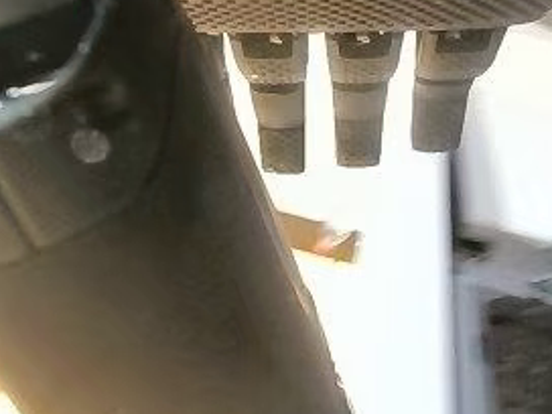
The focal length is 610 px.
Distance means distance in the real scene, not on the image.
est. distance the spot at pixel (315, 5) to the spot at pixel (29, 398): 5.7cm.
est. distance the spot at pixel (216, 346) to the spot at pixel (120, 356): 1.0cm.
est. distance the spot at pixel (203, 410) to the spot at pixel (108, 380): 1.1cm.
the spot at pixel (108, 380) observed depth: 6.5cm.
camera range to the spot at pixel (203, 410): 6.9cm.
